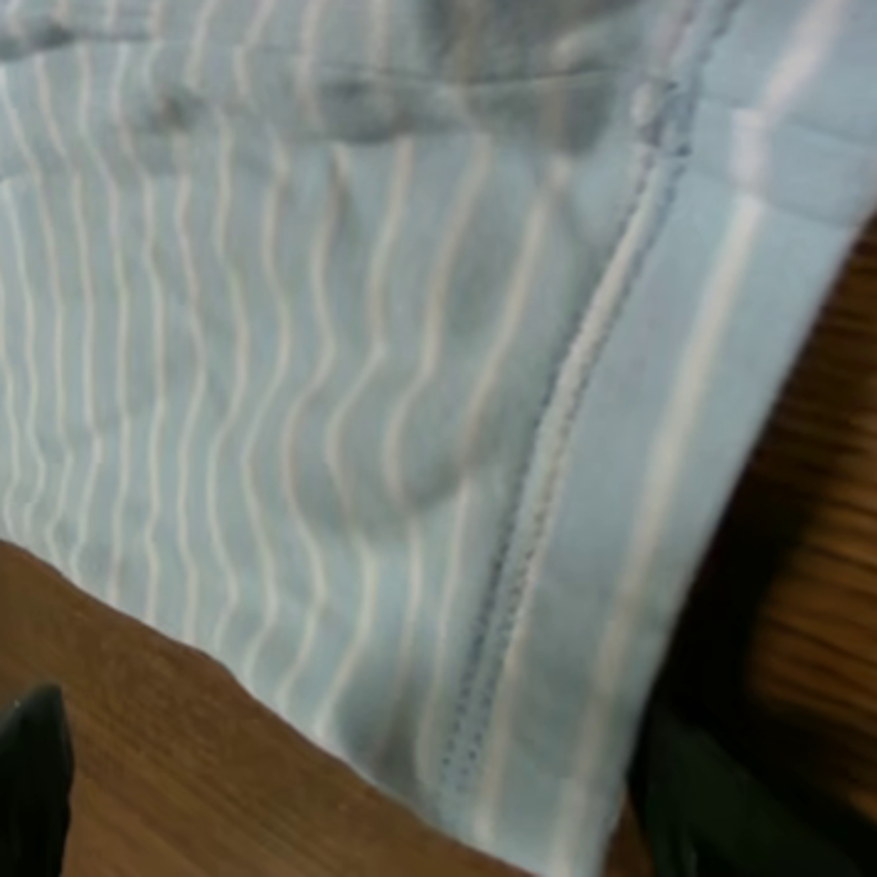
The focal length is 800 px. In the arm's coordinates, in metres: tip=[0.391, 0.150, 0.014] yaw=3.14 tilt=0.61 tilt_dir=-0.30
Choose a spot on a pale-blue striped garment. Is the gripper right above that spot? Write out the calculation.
Pale-blue striped garment: pixel (291, 286)
Where the gripper would land: (441, 659)
Gap right in the image ~ -0.030 m
Gap up in the image ~ 0.048 m
Image right, in the arm's axes = (cos(yaw), sin(yaw)) = (cos(3.14), sin(3.14)) = (-1.000, 0.002)
Image up, in the arm's axes = (-sin(yaw), cos(yaw)) = (-0.002, -1.000)
Move = gap right * image right + gap up * image up = -0.030 * (-1.000, 0.002) + 0.048 * (-0.002, -1.000) = (0.030, -0.048) m
New position = tip + move = (0.391, 0.150) + (0.030, -0.048) = (0.421, 0.102) m
Length of the move = sqrt(0.030**2 + (-0.048)**2) = 0.057 m
Lined up (within 0.02 m)? 0.057 >= 0.02, so no
